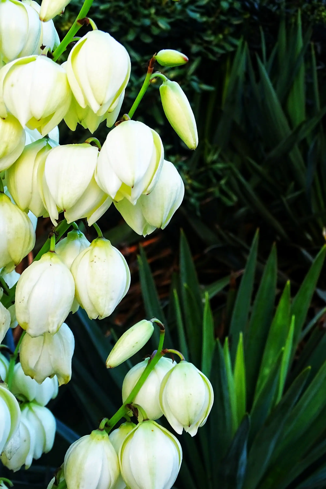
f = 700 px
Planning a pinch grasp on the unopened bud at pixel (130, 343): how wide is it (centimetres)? Close to 1.4 cm.
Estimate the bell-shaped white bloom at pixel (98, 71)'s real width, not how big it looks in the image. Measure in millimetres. Around 36 mm across.
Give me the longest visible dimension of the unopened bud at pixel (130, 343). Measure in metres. I'd put the unopened bud at pixel (130, 343) at 0.040 m.
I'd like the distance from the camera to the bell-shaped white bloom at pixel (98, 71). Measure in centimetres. Estimated at 40.3 cm.
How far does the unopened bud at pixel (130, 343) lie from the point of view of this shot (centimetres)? The camera is 44.2 cm from the unopened bud at pixel (130, 343).
